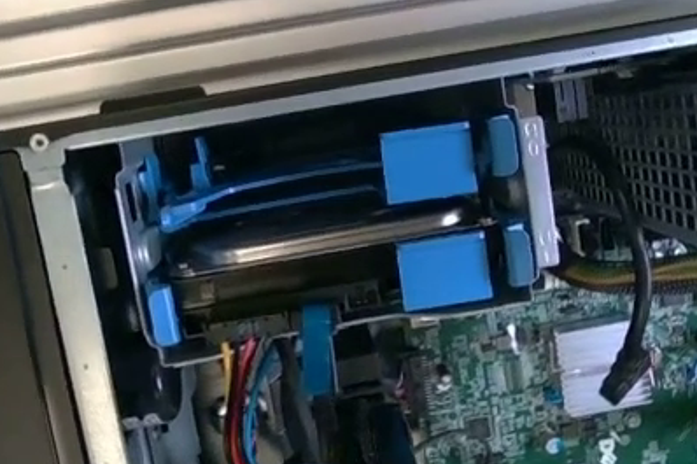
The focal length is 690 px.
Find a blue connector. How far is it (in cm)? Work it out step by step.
Position in the image: (316, 352)
Edge pixels: (315, 305), (318, 394)
Size in the image = √((318 − 315)² + (394 − 305)²) = 89 px
Real size ≈ 2.6 cm
Depth = focal length × real size ÷ size in the image = 690 × 2.6 ÷ 89 = 20.2 cm
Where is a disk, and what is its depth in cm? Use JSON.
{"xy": [312, 242], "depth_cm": 20.7}
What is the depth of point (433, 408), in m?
0.348
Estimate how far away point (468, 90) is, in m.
0.203
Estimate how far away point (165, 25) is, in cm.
35.0
